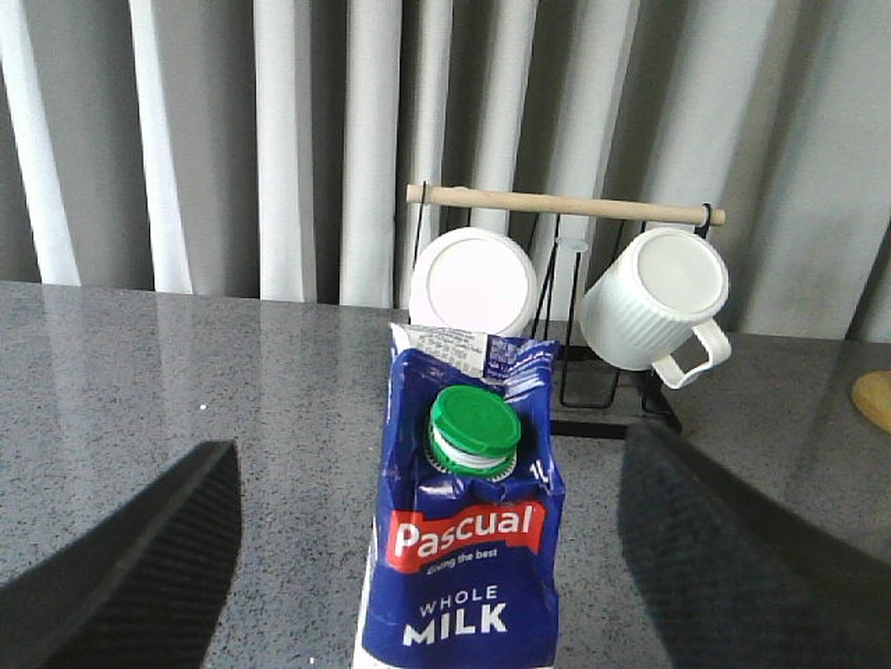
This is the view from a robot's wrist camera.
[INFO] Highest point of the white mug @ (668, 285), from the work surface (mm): 165
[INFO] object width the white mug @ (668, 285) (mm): 98
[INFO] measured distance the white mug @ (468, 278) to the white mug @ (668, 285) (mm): 138
